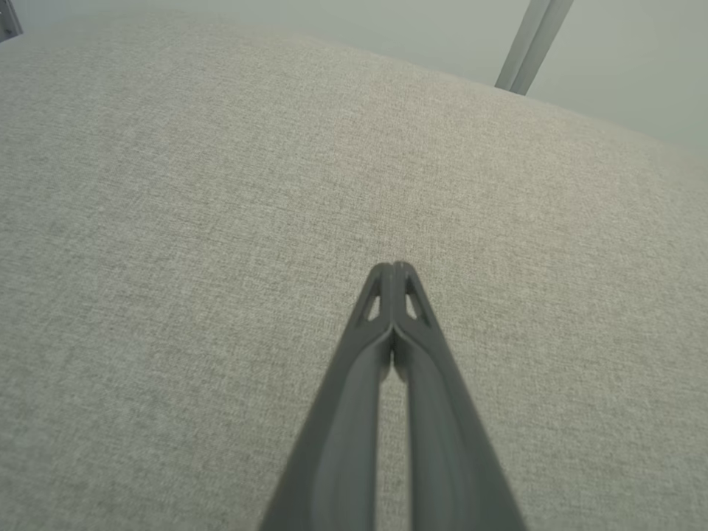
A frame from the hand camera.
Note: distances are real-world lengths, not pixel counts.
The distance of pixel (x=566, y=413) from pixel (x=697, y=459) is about 6.2 cm.
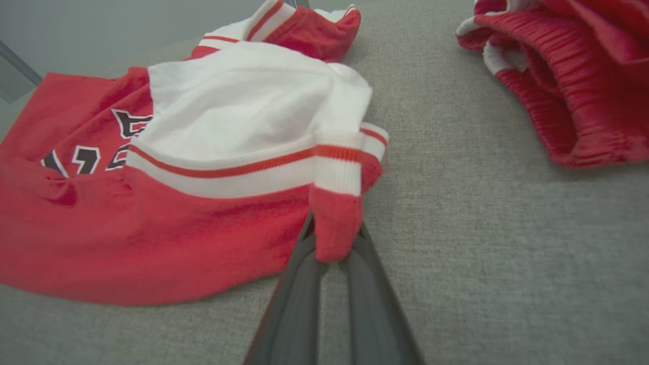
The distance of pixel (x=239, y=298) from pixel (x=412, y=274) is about 7.5 cm.
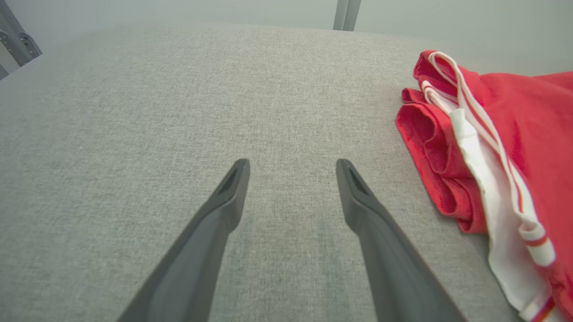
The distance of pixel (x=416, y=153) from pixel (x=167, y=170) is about 18.5 cm.
